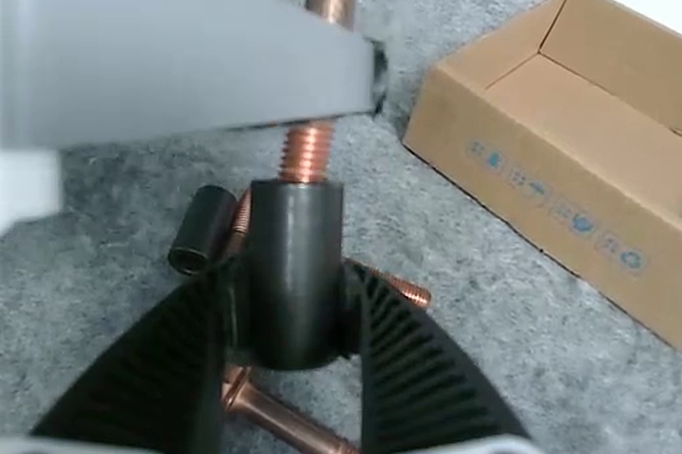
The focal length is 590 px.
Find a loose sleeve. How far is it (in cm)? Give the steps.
Position in the image: (198, 233)
Opposite edges: (186, 274), (224, 188)
Size in pixels = sqrt((224 - 186)^2 + (274 - 188)^2) = 94 px
Physical size ≈ 3.8 cm
Distance = focal length * physical size / size in pixels = 590 * 3.8 / 94 = 23.9 cm
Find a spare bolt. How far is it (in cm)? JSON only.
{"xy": [282, 423], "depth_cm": 18.8}
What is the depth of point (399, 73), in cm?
34.9
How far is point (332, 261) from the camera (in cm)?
11.9
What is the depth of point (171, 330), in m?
0.097
